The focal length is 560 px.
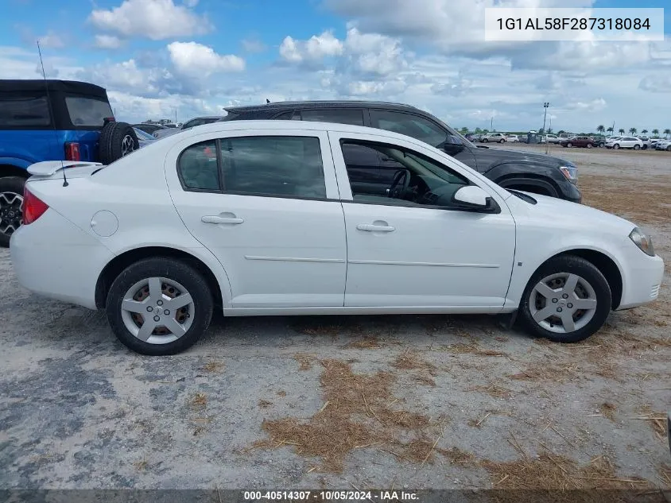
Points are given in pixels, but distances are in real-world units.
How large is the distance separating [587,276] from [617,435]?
1.45m

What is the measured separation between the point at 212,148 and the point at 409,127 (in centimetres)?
350

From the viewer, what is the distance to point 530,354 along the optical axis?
13.9 feet

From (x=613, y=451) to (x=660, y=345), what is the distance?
1860 mm

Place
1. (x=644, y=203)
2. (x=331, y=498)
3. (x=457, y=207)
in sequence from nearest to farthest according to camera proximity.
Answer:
1. (x=331, y=498)
2. (x=457, y=207)
3. (x=644, y=203)

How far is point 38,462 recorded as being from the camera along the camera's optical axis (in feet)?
9.29

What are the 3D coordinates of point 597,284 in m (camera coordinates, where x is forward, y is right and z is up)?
(4.33, 2.02, -0.26)

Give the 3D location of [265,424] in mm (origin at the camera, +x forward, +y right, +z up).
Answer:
(3218, -404, -994)

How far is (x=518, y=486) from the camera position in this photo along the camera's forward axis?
9.02 feet

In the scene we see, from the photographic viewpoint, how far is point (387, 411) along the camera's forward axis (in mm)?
3385

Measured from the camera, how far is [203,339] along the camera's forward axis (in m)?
4.38

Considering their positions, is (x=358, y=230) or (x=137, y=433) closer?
(x=137, y=433)

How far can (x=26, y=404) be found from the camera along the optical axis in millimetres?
3366

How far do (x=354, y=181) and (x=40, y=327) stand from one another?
283 cm

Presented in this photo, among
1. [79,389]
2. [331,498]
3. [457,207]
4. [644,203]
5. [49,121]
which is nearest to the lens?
[331,498]

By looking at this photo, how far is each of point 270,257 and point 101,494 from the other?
1868 millimetres

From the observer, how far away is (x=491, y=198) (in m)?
4.20

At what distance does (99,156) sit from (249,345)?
13.5 feet

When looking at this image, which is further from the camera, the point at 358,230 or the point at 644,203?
the point at 644,203

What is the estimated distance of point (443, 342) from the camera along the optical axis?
4450mm

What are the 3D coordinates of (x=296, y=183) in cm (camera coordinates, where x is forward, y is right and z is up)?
(408, -29, 49)

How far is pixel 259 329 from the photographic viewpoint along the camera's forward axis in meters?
4.62

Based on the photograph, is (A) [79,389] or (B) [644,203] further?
(B) [644,203]
